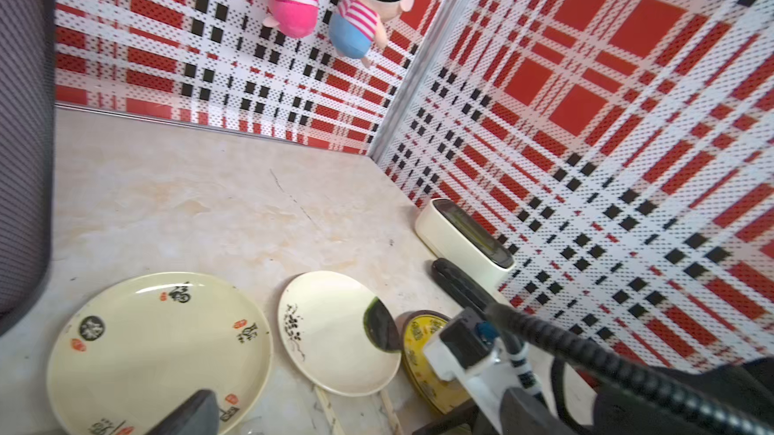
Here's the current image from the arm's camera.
**If a grasp were aimed at the exact centre of this view, on which side of the white plate @ 170,334 would the gripper close, left or right?
A: left B: right**
B

**Trimming one side off the image so that the white plate @ 170,334 stays in, which side goes, the left or right?
A: left B: right**
B

